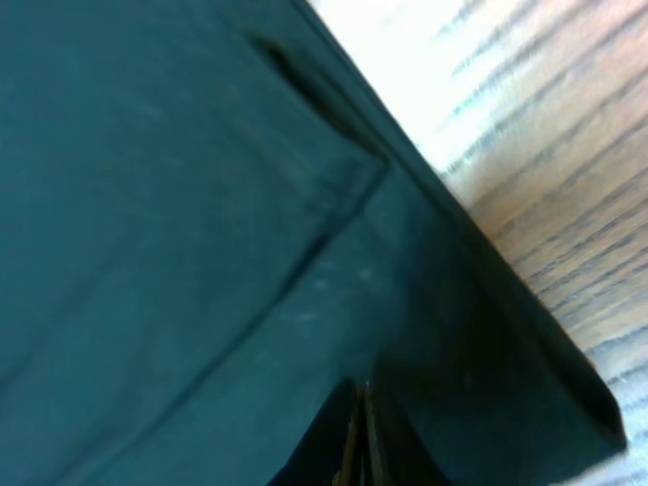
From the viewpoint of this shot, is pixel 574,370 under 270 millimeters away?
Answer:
Yes
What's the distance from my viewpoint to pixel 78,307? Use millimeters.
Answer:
Somewhere near 165 millimeters.
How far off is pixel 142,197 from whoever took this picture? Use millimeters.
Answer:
It's 148 millimeters away.
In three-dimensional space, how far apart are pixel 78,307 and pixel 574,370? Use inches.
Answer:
Straight line: 6.4 inches.
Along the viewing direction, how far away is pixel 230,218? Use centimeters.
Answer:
That's 13.9 centimeters.
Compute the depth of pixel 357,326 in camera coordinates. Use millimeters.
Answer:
Roughly 130 millimeters.
